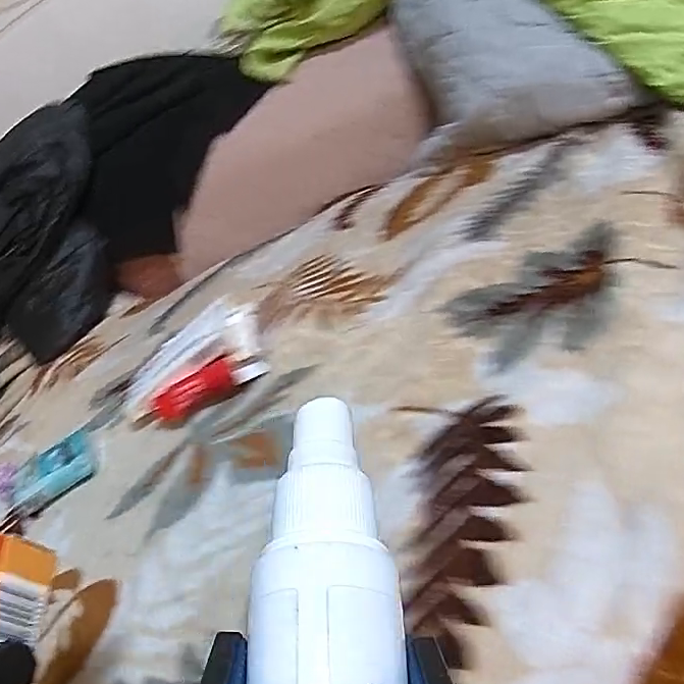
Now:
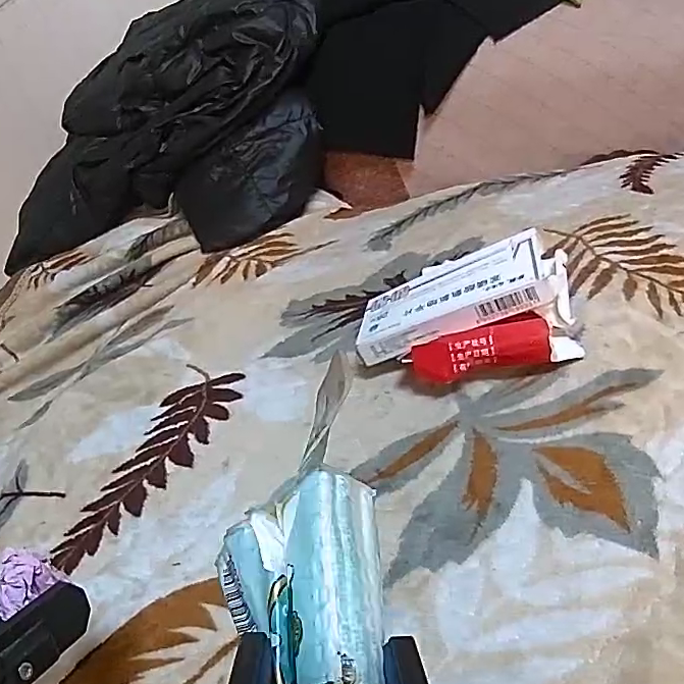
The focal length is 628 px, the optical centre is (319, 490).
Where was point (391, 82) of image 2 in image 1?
[151, 192]
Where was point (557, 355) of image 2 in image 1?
[244, 378]
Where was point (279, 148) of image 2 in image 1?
[75, 270]
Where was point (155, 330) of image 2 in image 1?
[8, 435]
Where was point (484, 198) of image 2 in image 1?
[232, 269]
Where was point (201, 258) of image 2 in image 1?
[35, 372]
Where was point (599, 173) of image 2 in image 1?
[320, 221]
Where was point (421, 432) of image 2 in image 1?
[167, 453]
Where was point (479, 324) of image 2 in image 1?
[192, 372]
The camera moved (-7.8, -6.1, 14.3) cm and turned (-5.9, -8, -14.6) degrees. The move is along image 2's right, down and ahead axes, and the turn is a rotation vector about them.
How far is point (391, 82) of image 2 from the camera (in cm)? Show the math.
Match in image 1: (151, 192)
Lens distortion: too large to triangulate
Depth ≈ 53.0 cm
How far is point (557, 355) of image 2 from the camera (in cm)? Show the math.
Match in image 1: (244, 378)
Lens distortion: too large to triangulate
Depth ≈ 27.9 cm
